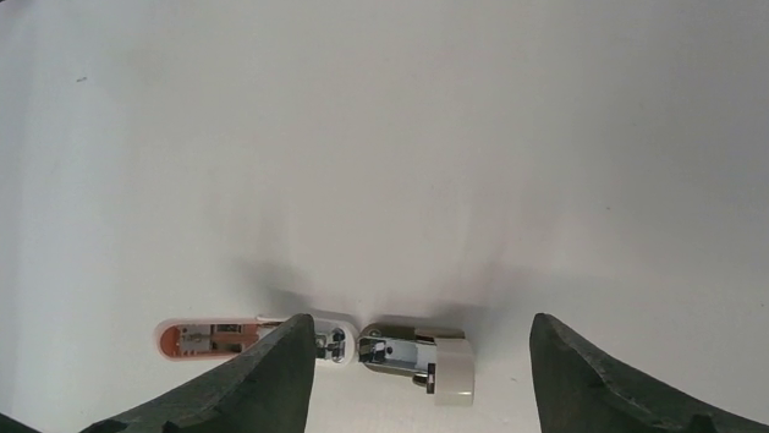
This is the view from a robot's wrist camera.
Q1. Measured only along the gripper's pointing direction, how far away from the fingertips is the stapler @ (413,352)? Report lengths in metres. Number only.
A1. 0.055

